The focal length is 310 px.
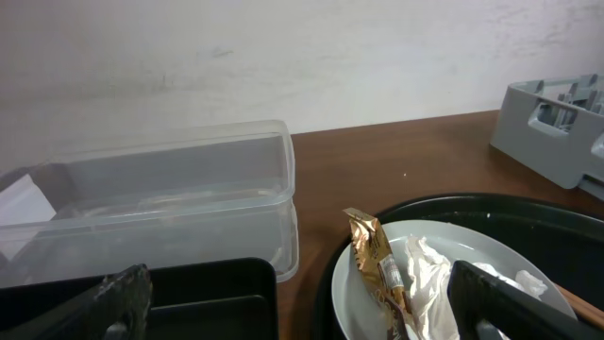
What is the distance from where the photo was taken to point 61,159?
0.408 m

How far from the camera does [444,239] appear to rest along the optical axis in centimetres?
33.5

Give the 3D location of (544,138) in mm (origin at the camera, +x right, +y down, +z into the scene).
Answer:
(338, -46, 426)

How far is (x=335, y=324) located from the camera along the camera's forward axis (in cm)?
25.0

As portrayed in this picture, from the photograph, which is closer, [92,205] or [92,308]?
[92,308]

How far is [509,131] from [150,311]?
553mm

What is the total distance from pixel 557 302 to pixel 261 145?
350 mm

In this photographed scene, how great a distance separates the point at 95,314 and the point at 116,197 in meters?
0.434

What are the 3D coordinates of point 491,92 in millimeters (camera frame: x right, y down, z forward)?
(409, -172, 661)

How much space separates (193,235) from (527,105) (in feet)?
1.608

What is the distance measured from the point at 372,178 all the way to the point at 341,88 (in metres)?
0.224

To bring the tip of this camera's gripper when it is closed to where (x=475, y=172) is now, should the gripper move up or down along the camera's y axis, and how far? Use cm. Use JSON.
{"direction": "up", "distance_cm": 3.2}

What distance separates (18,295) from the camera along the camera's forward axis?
271 millimetres

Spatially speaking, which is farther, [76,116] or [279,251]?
[76,116]

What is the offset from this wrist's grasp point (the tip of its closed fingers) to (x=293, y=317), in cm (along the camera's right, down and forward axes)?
(-0.8, 9.8, 18.0)

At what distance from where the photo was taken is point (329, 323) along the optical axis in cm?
25.9

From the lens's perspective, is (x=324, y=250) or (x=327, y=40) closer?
(x=324, y=250)

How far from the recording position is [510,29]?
0.599 m

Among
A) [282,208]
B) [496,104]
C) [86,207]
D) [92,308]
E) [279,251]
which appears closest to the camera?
[92,308]

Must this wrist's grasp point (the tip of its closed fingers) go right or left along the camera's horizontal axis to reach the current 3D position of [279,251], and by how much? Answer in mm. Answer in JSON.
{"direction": "left", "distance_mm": 22}

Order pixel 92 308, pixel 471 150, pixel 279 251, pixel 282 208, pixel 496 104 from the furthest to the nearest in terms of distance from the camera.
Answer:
pixel 496 104
pixel 471 150
pixel 279 251
pixel 282 208
pixel 92 308

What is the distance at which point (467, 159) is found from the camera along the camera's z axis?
50.1cm

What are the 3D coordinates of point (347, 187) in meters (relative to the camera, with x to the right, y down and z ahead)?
(0.065, 0.024, 0.455)

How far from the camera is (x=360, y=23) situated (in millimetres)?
553

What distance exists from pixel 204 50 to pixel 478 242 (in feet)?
1.667

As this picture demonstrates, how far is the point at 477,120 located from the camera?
2.097 ft

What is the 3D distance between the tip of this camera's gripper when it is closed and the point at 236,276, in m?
0.207
